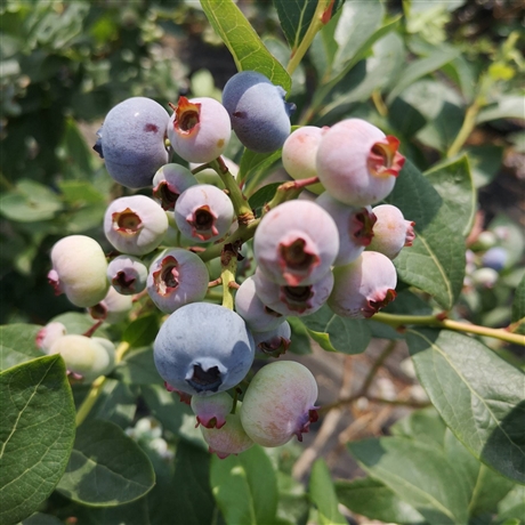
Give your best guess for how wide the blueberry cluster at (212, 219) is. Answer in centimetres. It's about 5.2 cm across.
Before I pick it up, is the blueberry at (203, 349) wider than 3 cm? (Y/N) N
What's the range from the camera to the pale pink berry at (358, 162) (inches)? The depth is 4.6 in.
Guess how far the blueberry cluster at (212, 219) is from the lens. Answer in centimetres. Roughly 12.9 cm.
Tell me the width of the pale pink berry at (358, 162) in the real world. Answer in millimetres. Best guess: 13 mm.
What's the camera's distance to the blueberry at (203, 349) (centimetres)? It's roughly 12.0 cm from the lens.
